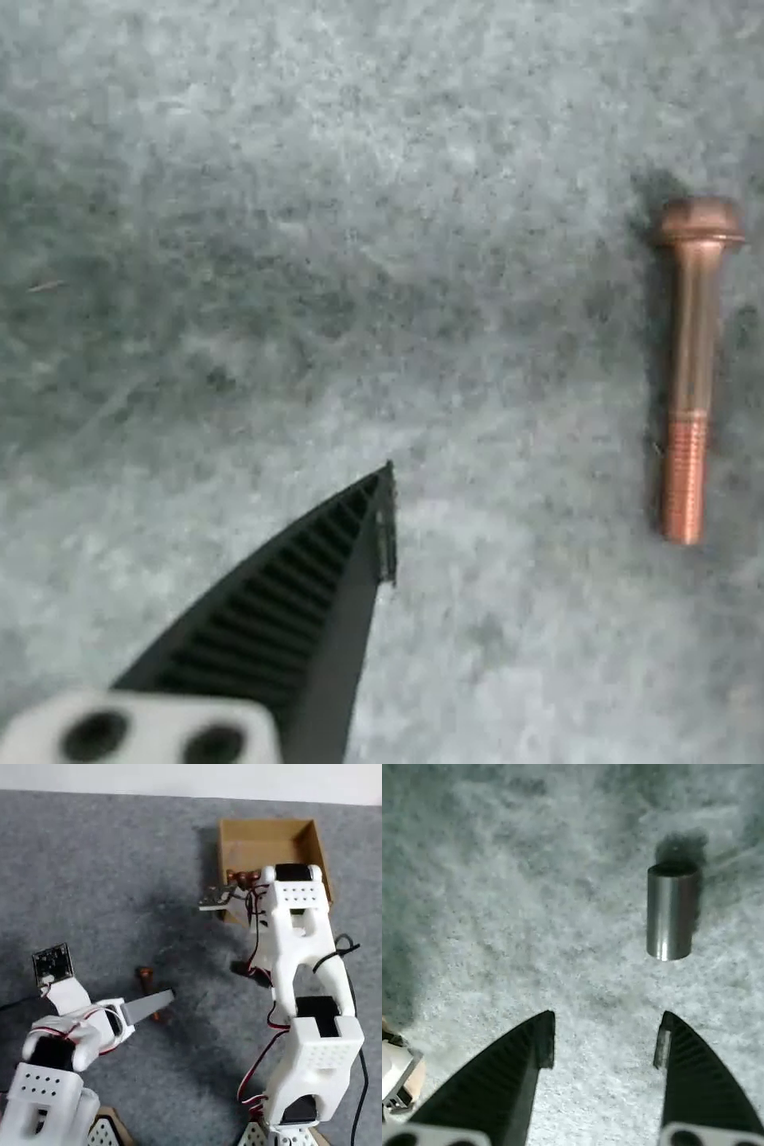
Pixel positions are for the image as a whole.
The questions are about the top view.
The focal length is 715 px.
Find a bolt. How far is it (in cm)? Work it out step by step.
Location: (693, 375)
Edge pixels: (700, 198), (703, 521)
Size in the image = √((703 - 700)² + (521 - 198)²) = 323 px
Physical size ≈ 7.0 cm
Depth = focal length × physical size / size in the image = 715 × 7.0 / 323 = 15.5 cm
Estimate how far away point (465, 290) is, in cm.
15.1
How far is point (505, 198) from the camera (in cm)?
15.4
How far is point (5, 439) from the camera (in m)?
0.133
